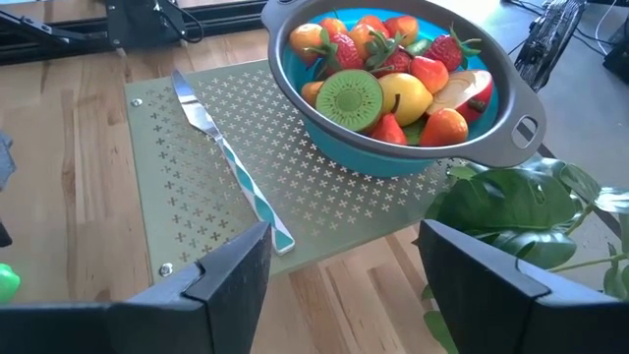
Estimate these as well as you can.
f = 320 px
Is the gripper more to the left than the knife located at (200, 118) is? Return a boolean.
False
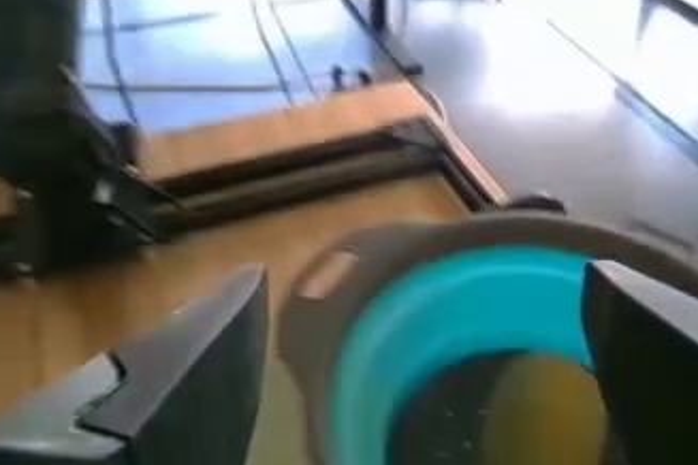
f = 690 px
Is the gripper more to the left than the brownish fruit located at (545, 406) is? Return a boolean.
True
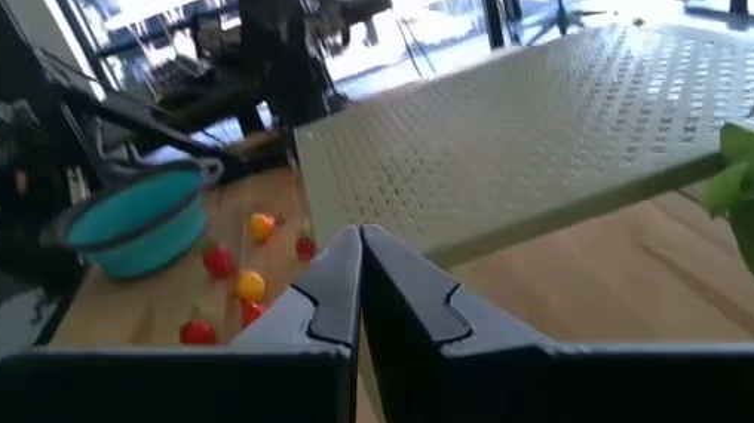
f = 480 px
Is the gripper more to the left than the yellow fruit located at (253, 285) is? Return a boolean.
False
